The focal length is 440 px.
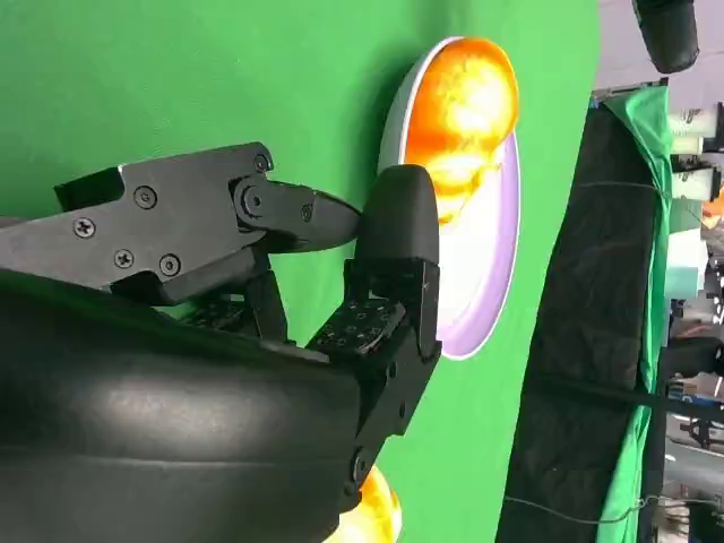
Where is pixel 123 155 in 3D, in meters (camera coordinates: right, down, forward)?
(-0.080, -0.038, 0.147)

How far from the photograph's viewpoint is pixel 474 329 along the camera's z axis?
340mm

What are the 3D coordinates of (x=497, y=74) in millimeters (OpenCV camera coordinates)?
(77, -111, 250)

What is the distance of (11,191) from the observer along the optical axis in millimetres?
123

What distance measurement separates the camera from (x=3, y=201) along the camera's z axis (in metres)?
0.122

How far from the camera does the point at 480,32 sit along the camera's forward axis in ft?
1.140

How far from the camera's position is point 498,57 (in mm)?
255

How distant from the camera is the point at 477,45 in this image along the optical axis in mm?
250

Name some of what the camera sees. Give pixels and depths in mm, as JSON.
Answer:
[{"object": "plate", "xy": [498, 284], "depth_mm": 367}]

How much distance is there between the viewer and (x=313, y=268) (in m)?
0.223

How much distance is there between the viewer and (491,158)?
0.858ft

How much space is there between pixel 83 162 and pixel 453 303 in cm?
25.8
